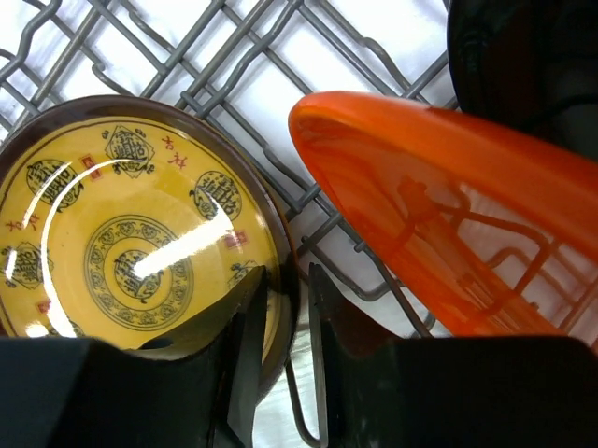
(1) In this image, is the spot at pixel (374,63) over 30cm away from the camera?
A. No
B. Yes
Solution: A. No
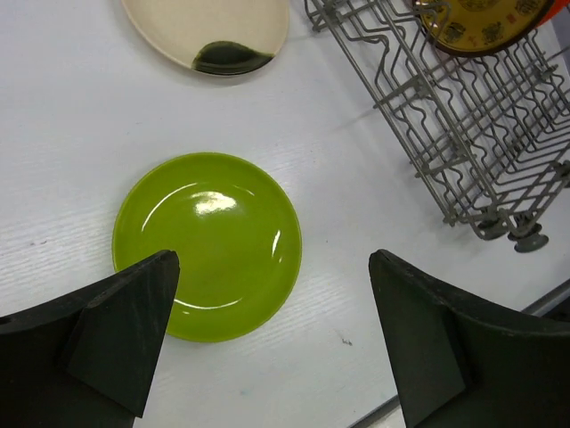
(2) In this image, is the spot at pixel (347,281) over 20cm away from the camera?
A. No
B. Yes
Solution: B. Yes
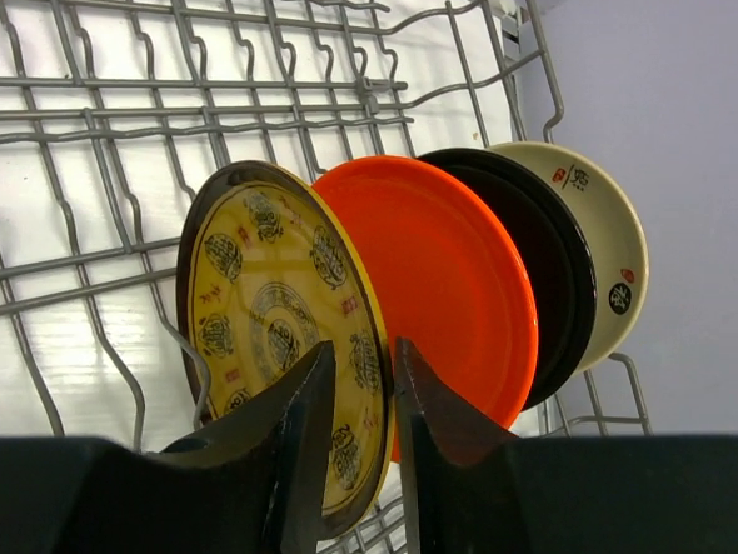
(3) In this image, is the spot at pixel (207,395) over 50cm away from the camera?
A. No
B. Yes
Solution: A. No
